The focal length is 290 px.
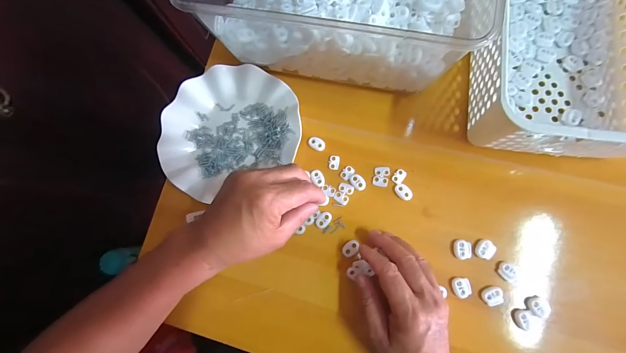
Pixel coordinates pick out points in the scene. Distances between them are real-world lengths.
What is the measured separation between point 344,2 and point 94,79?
1.940 feet

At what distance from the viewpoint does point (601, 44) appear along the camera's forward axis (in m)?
0.35

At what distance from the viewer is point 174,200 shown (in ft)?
1.26

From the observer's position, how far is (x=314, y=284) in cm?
34.5

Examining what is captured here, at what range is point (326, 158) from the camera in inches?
14.66

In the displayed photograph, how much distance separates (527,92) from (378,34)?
22.2 centimetres

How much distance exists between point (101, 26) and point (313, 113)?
20.36 inches

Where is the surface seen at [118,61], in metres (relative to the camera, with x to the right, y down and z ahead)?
(-0.436, -0.257, 0.637)

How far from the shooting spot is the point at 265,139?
375 mm

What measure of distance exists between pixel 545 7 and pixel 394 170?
0.960 feet

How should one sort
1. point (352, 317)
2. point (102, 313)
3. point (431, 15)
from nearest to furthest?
point (102, 313), point (431, 15), point (352, 317)

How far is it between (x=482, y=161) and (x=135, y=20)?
740 millimetres

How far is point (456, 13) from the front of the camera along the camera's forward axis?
11.79 inches

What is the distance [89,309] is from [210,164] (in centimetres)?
19.4

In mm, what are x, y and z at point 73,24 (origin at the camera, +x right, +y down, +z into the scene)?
(-442, -280, 527)

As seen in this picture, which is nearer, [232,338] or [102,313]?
[102,313]

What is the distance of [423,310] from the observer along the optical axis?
26.2 centimetres

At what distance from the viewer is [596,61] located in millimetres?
354

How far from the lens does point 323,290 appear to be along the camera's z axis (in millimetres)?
343

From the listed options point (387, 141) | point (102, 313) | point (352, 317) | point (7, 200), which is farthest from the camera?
point (7, 200)

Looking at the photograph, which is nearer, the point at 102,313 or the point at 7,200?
the point at 102,313

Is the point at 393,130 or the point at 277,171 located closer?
the point at 277,171

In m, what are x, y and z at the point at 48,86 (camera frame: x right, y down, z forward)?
(-0.492, -0.167, 0.530)
